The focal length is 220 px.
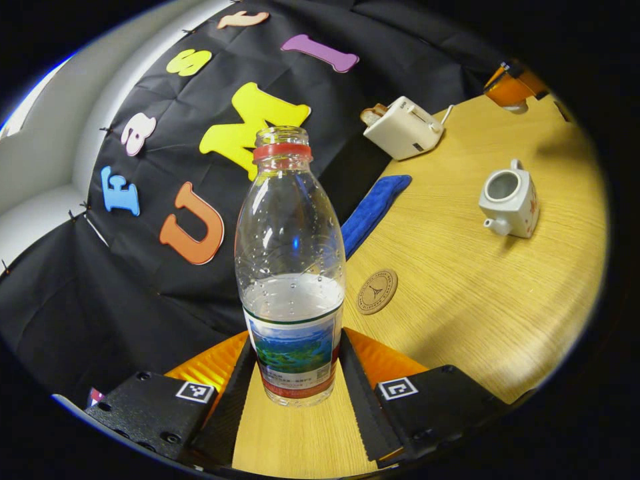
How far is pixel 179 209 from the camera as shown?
2.071 feet

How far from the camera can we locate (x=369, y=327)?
0.932 feet

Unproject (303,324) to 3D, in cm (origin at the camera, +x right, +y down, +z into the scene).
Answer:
(-0.7, 4.3, 8.8)

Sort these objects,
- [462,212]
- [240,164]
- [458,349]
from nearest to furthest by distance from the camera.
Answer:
1. [458,349]
2. [462,212]
3. [240,164]

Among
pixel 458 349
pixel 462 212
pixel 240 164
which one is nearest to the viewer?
pixel 458 349

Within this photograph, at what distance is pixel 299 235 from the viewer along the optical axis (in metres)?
0.088

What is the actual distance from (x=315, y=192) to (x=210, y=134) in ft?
2.302

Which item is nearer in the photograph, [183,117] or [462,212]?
[462,212]

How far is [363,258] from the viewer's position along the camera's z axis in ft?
1.513

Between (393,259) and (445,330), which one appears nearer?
(445,330)

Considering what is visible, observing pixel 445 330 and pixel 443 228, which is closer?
pixel 445 330

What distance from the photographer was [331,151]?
23.72 inches

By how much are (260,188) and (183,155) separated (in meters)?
0.720

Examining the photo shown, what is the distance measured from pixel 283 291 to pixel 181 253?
0.785m

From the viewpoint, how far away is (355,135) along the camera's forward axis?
1.939 ft

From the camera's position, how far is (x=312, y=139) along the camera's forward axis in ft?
1.930

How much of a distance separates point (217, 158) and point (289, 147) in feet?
2.135

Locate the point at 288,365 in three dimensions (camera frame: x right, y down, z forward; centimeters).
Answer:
(-1.5, 7.4, 9.2)

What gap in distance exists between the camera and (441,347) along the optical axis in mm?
164

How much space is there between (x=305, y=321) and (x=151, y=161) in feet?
2.818

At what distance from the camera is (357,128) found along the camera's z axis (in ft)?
1.908

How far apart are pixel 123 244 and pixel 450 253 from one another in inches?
43.41

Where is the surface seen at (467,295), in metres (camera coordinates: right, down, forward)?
(0.163, 0.067, 0.185)
